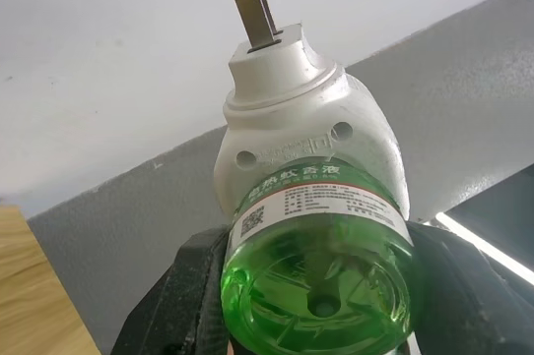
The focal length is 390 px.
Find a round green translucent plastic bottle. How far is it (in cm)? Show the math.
Location: (320, 279)
Endpoints: (221, 279), (412, 252)
Span in pixels = sqrt((412 - 221)**2 + (279 - 252)**2) = 193 px
Physical span ~ 3.8 cm
Depth = focal length * physical span / span in pixels = 390 * 3.8 / 193 = 7.7 cm
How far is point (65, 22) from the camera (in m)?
0.24
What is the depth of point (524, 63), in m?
0.80
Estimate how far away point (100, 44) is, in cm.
27.9
